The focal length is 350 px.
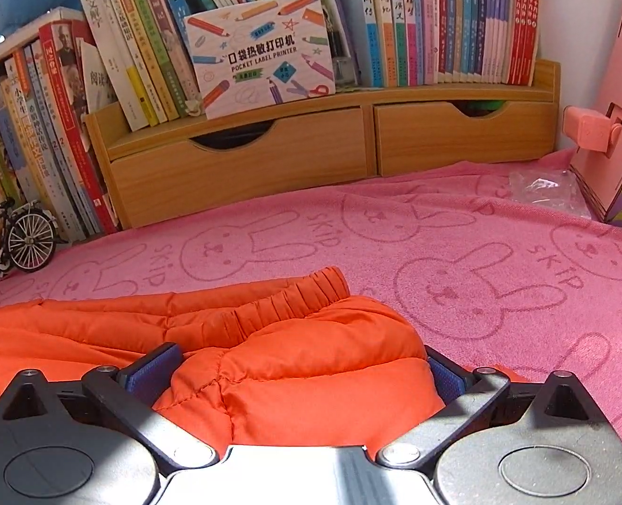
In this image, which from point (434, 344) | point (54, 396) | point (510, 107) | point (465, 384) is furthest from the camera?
point (510, 107)

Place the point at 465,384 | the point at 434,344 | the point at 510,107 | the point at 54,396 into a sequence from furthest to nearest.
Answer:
the point at 510,107 > the point at 434,344 > the point at 465,384 > the point at 54,396

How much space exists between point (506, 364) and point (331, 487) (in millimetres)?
138

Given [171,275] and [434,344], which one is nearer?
[434,344]

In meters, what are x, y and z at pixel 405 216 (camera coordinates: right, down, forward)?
(0.075, -0.029, 0.273)

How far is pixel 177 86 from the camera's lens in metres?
0.308

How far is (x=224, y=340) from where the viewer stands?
0.428 ft

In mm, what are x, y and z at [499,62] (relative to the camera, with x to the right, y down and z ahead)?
(217, -219, 322)

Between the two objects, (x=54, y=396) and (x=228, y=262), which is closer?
(x=54, y=396)

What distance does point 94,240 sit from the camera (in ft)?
1.006

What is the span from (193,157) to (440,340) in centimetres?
23.6

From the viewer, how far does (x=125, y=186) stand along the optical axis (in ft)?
0.920

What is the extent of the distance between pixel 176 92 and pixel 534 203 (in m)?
0.349

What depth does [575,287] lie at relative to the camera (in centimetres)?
17.9

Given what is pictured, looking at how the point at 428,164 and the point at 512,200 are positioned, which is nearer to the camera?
the point at 512,200

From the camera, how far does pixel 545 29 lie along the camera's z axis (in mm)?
284

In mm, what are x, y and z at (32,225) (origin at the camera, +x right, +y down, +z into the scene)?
(-297, -32, 292)

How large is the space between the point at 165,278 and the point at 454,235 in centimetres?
21.3

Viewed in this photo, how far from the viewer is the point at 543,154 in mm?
333

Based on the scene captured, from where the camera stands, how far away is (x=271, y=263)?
24.3 cm

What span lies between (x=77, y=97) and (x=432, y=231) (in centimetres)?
32.2

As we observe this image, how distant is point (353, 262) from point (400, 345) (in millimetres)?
126

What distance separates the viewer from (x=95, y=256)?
0.288 metres
